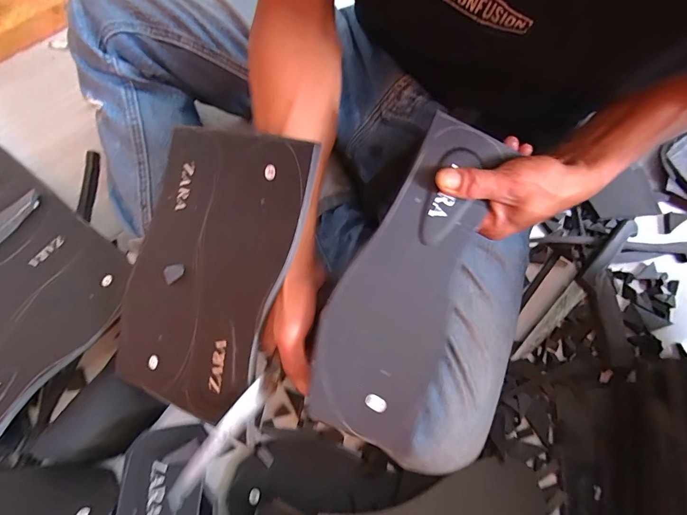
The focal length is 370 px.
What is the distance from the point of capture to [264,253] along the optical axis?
1.042 feet

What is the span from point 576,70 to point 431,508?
0.505m

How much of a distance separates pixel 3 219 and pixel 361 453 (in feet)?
1.744

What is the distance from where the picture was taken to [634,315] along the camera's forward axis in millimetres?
481

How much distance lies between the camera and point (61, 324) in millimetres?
420

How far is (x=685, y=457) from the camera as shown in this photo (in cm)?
34.9

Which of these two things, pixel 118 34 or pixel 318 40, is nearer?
pixel 318 40

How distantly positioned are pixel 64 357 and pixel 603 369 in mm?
638

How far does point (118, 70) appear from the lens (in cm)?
40.2

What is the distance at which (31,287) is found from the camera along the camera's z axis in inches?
17.20

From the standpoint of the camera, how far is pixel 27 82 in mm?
584

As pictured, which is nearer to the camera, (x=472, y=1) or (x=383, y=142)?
(x=472, y=1)

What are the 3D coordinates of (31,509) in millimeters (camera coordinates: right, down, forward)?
(-282, 227, 335)

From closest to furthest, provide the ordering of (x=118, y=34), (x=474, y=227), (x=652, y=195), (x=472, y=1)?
(x=472, y=1) < (x=474, y=227) < (x=118, y=34) < (x=652, y=195)

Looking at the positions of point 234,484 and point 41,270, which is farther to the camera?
point 41,270

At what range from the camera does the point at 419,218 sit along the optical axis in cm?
29.6

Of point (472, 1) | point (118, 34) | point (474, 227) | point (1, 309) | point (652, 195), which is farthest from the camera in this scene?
point (652, 195)

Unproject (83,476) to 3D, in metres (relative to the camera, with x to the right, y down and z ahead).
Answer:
(-0.257, 0.217, 0.367)

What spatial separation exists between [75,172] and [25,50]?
0.859ft

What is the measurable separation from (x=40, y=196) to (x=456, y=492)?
61.1cm

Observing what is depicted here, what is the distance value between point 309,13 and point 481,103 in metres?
0.288

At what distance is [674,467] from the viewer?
13.76 inches

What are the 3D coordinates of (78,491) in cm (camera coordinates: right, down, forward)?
(-25.0, 22.0, 35.0)
